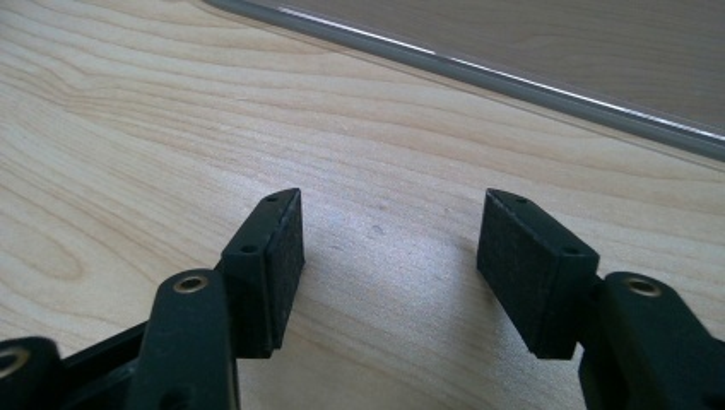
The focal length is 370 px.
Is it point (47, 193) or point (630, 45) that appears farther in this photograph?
point (630, 45)

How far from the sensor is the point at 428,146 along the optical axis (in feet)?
0.420

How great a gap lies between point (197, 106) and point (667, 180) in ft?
0.539

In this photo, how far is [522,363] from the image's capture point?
0.307ft

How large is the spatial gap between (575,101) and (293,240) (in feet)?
0.380

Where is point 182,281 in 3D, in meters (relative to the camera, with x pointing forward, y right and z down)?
(0.064, -0.031, 0.013)

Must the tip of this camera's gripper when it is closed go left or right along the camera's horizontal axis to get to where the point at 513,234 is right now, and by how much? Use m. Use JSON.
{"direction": "right", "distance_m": 0.022}

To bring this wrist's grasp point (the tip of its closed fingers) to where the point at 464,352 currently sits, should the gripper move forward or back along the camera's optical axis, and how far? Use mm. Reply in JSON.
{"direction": "back", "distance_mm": 17}

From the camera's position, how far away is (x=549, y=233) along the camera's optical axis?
0.227 feet

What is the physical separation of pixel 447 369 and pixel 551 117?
0.316 feet

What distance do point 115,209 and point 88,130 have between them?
0.039m

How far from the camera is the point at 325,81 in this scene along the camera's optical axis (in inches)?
5.68

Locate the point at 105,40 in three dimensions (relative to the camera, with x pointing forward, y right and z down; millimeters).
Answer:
(158, -110, -71)

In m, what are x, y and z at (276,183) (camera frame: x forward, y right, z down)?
(0.121, -0.028, -0.007)

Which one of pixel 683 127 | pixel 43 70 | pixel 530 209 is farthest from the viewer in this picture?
pixel 43 70

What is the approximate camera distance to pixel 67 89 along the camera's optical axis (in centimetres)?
14.4

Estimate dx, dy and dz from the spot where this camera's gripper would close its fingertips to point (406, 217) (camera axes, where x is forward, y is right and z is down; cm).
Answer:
(0.2, 0.5, -0.3)

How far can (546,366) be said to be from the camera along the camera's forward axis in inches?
3.66

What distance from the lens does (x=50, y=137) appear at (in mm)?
132

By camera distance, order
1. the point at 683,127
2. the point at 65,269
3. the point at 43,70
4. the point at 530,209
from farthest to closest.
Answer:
the point at 43,70, the point at 683,127, the point at 65,269, the point at 530,209

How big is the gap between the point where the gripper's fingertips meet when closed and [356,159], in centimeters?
2.7

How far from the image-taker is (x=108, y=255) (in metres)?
0.109

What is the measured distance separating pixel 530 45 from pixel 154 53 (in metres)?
0.155

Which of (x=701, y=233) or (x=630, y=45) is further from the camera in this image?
(x=630, y=45)

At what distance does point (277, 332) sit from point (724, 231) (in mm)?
132

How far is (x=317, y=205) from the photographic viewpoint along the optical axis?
0.117 meters

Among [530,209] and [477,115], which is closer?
[530,209]
